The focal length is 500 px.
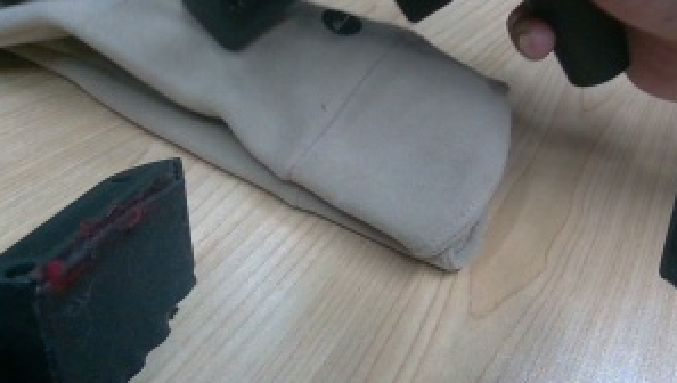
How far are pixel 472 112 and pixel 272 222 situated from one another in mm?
77

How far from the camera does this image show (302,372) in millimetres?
136

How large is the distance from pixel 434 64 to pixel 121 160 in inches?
4.65

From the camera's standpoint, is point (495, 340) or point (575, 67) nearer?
point (495, 340)

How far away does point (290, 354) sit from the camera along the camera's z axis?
139 millimetres

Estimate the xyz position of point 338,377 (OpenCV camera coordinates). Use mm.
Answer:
(0, 49, 135)

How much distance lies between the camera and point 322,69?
6.81 inches

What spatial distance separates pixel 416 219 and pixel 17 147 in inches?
5.80

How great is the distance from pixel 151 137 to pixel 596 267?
16.9 cm

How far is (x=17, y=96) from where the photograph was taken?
209mm

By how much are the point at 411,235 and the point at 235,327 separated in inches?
2.27

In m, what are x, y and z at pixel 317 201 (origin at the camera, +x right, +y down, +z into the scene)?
(-0.007, 0.003, 0.173)

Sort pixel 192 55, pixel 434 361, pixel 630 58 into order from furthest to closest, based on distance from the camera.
pixel 192 55
pixel 630 58
pixel 434 361

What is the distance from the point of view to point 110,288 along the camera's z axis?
71 mm

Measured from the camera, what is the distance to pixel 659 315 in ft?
0.493

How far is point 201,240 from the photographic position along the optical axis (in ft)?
0.538

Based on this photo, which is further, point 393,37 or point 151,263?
point 393,37

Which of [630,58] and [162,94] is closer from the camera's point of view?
[630,58]

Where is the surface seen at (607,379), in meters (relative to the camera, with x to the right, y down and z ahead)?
(0.076, 0.053, 0.136)

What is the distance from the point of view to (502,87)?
173 mm

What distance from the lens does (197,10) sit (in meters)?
0.171

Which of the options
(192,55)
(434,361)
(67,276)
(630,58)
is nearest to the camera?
(67,276)
